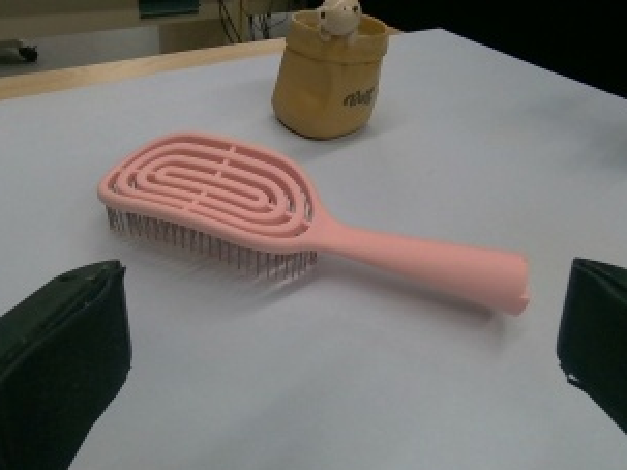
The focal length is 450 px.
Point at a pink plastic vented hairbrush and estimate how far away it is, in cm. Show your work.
Pixel: (205, 191)
Endpoints: (116, 167), (525, 288)
Size in pixels = √((525 − 116)² + (288 − 167)²) = 427 px
Real size ≈ 21.4 cm
Distance from the camera = focal length × real size ÷ size in pixels = 450 × 21.4 ÷ 427 = 22.6 cm
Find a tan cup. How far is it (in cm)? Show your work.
Pixel: (323, 96)
Endpoints: (314, 138), (338, 37)
Size in pixels = √((338 − 314)² + (138 − 37)²) = 104 px
Real size ≈ 7.3 cm
Distance from the camera = focal length × real size ÷ size in pixels = 450 × 7.3 ÷ 104 = 31.6 cm
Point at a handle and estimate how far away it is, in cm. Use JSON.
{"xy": [476, 274], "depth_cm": 21.1}
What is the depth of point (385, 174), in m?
0.326
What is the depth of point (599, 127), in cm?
44.8
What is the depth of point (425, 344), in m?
0.212
